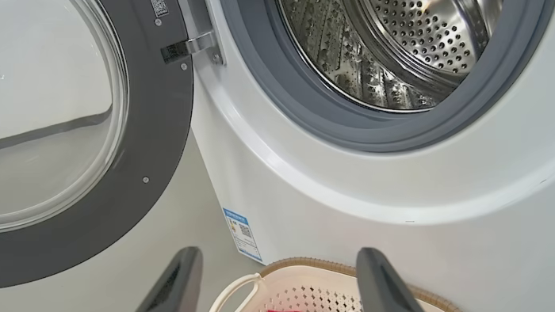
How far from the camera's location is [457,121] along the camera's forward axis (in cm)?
33.8

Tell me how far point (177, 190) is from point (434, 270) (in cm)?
76.7

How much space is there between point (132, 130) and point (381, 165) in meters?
0.29

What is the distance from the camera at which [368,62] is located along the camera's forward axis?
638 mm

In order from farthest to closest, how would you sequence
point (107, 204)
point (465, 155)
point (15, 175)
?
point (107, 204), point (15, 175), point (465, 155)

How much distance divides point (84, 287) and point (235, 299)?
341 millimetres

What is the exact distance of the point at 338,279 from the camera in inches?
19.79

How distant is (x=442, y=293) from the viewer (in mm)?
419

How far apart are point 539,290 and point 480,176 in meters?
0.12

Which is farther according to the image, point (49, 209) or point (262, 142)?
point (262, 142)

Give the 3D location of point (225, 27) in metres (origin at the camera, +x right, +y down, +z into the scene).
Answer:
(-0.062, -0.151, 0.476)

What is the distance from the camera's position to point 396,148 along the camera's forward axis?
15.71 inches

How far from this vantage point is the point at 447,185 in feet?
1.24

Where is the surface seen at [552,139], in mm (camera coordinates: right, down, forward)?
(204, -12, 292)

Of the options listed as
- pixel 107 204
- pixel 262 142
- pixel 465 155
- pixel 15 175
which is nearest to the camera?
pixel 465 155

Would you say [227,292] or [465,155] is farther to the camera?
[227,292]

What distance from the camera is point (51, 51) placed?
39.7 cm

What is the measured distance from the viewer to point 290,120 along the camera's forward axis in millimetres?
484

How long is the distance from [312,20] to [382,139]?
267mm

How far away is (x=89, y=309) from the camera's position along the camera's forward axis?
0.70m

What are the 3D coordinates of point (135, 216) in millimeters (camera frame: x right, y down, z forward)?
(-186, 81, 501)

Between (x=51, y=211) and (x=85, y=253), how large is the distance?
2.94 inches

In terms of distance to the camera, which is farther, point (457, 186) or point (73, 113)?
point (73, 113)
